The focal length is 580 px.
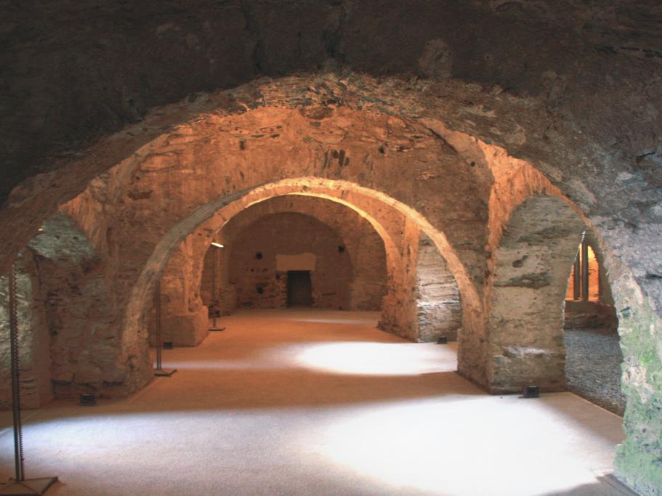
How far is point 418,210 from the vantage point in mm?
5999

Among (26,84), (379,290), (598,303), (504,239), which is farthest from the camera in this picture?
(379,290)

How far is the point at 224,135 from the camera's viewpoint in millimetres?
5703

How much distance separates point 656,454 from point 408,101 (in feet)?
8.19

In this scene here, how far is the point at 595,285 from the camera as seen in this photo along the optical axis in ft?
46.7

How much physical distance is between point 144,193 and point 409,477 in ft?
12.1

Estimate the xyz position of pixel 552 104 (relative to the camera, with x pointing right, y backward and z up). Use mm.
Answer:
(820, -2157, 530)

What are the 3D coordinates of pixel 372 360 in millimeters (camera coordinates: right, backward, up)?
(556, -7790, -1515)

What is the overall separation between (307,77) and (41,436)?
393cm

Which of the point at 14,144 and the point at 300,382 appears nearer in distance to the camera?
the point at 14,144

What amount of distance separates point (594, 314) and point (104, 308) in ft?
28.9

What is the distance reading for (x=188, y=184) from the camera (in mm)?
5723

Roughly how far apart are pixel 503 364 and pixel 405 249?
4.01m

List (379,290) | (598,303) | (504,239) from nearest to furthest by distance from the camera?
(504,239) → (598,303) → (379,290)

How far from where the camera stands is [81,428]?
189 inches

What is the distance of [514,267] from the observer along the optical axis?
565 cm

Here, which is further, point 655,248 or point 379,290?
point 379,290

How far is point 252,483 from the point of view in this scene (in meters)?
3.65

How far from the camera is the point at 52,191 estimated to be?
7.61 ft

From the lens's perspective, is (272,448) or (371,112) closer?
(272,448)

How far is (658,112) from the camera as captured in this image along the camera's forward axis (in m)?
2.07

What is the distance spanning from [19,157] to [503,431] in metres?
4.08

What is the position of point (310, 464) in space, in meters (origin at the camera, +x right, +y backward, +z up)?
(-0.14, -3.99, -1.49)
